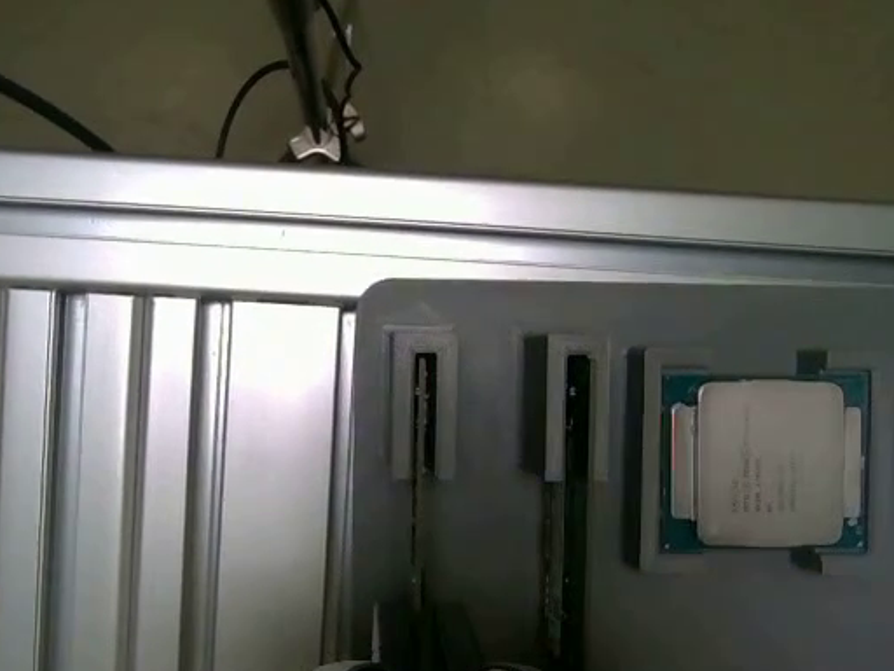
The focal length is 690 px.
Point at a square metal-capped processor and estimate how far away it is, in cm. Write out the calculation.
Pixel: (770, 463)
Edge pixels: (770, 380), (770, 546)
Span in the image = 546 - 380 = 166 px
Actual span ≈ 4.2 cm
Depth = focal length · actual span / span in the image = 690 · 4.2 / 166 = 17.5 cm
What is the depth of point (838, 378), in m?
0.174
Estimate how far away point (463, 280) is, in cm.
18.4
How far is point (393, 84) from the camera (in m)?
1.052
